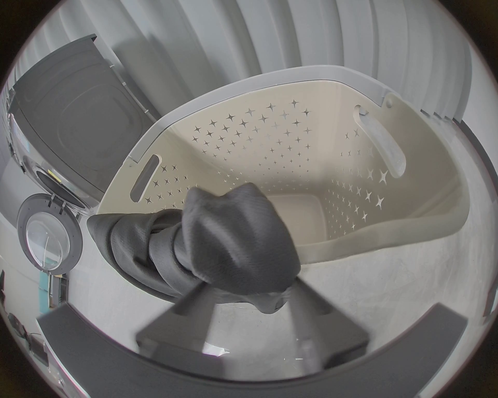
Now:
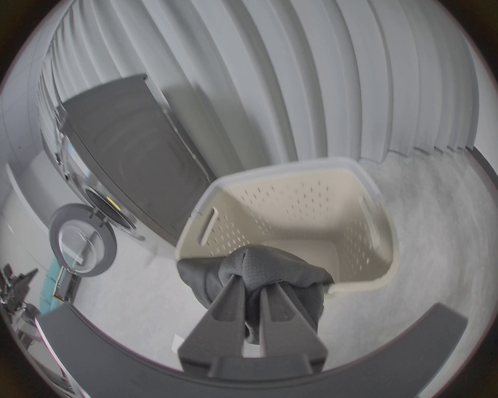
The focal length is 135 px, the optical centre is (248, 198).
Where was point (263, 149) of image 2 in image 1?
hidden
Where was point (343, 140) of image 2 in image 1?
hidden
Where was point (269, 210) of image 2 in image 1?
[231, 154]
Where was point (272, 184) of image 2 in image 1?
[229, 111]
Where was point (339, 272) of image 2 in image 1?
[326, 231]
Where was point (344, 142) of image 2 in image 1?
hidden
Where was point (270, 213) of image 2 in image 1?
[234, 158]
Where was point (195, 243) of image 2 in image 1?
[127, 198]
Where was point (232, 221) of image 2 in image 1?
[185, 173]
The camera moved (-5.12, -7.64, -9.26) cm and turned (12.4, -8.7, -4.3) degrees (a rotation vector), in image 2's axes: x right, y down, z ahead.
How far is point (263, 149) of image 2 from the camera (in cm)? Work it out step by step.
Same point in image 1: hidden, so can't triangulate
Depth by eye ≈ 78.3 cm
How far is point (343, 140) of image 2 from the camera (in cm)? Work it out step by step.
Same point in image 1: hidden, so can't triangulate
Depth by eye ≈ 59.0 cm
